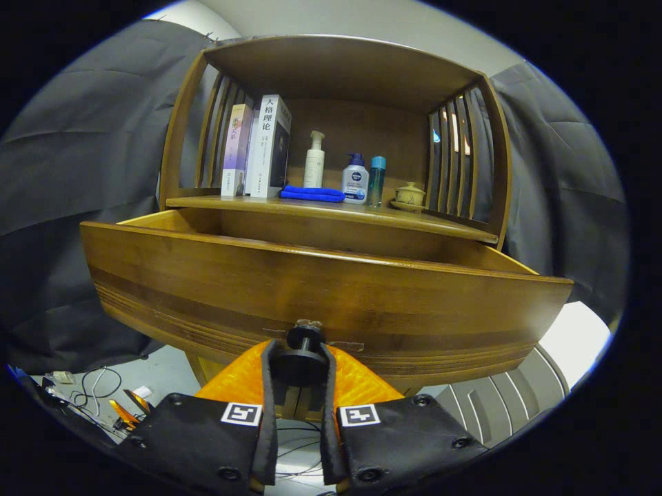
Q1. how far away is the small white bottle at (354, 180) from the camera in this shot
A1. 48.8 centimeters

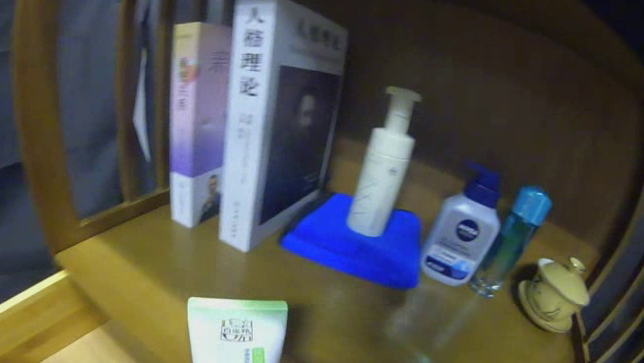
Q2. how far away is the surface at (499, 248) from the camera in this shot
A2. 28.7 centimeters

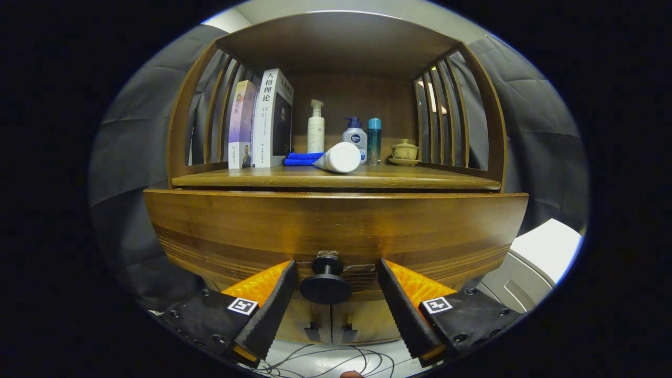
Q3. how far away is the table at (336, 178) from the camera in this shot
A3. 16.3 centimeters

